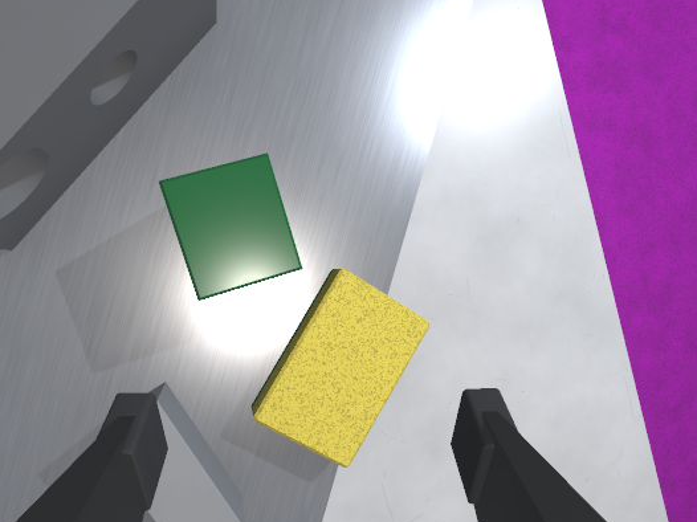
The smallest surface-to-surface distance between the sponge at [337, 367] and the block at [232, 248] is 3 cm.
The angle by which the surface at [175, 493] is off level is 0 degrees.
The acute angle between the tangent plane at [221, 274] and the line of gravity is 90 degrees.
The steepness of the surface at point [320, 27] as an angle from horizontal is 0 degrees.
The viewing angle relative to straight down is 15 degrees.
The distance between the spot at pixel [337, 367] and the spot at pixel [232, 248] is 10 cm.
